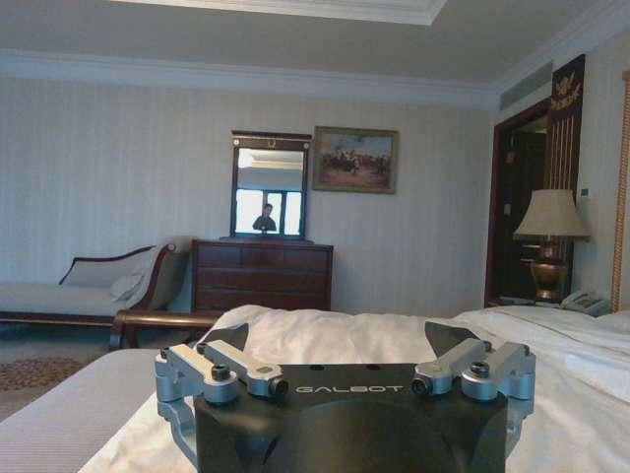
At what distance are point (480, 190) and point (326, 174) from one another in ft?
5.025

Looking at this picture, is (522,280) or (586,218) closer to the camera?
(586,218)

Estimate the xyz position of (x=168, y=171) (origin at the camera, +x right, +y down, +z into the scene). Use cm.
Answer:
(-138.5, -65.3, 363.2)

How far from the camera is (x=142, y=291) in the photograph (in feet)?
9.597

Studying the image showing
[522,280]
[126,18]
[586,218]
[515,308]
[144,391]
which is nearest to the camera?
[144,391]

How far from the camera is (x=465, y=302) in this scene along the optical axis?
12.498 ft

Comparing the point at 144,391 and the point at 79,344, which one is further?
the point at 79,344

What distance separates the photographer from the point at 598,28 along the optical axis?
248.3 centimetres

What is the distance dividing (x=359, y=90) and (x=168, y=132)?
1.852 meters

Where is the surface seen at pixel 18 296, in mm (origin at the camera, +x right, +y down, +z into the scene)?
(-2233, 408, 2880)

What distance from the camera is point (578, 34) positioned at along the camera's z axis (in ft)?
8.745

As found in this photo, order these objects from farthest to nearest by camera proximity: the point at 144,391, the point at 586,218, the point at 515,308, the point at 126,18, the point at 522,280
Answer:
the point at 522,280 → the point at 126,18 → the point at 586,218 → the point at 515,308 → the point at 144,391

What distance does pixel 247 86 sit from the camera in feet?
11.993

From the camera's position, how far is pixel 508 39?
2903 mm

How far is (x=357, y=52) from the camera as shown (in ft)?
10.517

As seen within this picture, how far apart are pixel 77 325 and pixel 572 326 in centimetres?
372.0

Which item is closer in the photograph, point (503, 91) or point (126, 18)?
point (126, 18)

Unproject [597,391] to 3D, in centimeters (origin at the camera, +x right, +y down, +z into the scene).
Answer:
(70.4, 37.7, 96.6)

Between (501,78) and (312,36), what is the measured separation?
1847mm

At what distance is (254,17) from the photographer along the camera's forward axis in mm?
2733

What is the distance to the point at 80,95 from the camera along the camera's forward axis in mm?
3573

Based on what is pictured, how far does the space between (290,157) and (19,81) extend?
2.581 m

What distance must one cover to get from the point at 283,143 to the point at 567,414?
3215mm
